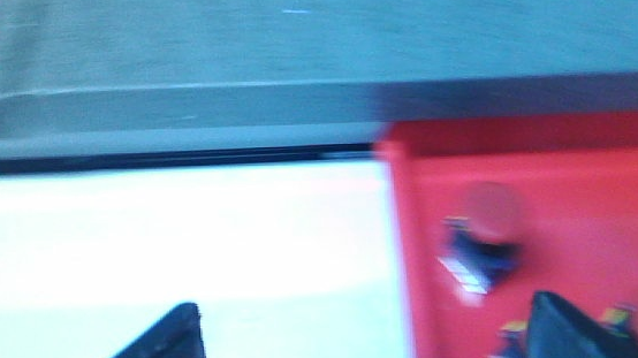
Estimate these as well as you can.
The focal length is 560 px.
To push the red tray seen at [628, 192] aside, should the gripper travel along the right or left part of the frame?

right

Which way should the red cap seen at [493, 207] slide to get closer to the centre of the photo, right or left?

left

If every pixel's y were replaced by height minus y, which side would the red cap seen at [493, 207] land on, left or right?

right

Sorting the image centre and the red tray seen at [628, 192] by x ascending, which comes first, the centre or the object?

the centre

